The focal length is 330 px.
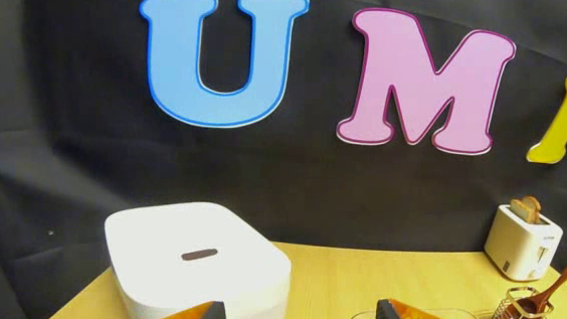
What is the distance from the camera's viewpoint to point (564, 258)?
0.673 meters

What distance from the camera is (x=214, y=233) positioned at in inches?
18.91

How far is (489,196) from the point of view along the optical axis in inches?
26.56

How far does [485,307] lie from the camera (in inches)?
20.45

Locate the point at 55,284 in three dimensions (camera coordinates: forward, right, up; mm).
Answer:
(673, -648, -389)

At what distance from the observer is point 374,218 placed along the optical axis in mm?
724

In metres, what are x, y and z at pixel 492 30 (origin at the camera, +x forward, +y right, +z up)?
(0.509, 0.421, 0.304)

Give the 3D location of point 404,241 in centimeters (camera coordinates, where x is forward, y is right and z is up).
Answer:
(75.0, 30.4, -23.5)

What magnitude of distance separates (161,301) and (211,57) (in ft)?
1.611

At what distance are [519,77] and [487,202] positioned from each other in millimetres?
357

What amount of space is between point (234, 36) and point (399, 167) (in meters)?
0.456

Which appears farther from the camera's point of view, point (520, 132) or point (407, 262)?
point (407, 262)

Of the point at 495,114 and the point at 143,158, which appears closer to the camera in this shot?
the point at 495,114

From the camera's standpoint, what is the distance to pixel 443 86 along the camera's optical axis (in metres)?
0.573

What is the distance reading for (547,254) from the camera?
0.558m

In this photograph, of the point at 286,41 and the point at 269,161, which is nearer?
the point at 286,41

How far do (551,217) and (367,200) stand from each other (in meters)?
0.567

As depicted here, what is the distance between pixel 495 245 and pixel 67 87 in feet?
3.851

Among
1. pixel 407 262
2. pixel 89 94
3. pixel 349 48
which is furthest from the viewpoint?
pixel 407 262

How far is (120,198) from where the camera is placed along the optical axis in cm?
75.4

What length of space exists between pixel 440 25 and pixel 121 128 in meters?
0.719

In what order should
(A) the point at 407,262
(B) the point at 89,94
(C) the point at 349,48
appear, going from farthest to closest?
(A) the point at 407,262 > (B) the point at 89,94 > (C) the point at 349,48

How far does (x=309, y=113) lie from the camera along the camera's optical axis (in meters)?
0.626
